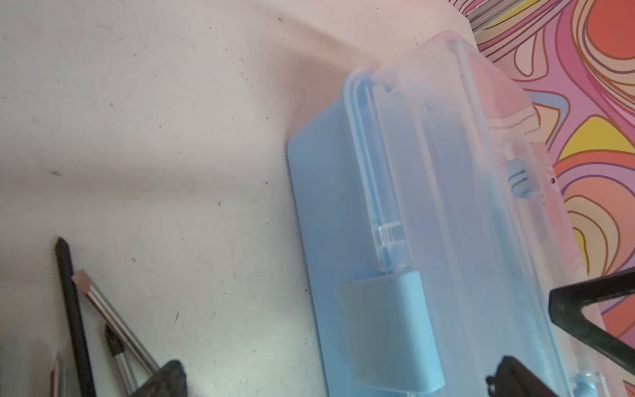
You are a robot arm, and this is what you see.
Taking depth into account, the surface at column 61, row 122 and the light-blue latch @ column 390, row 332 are 6.7 inches apart.
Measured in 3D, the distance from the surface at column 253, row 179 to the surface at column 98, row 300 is 3.8 inches.
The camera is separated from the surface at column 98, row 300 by 5.5 inches.
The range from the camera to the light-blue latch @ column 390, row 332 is 5.8 inches.
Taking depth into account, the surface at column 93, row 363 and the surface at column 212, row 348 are 1.9 inches apart.
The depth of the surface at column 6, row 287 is 4.9 inches.
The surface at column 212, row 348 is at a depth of 6.5 inches.
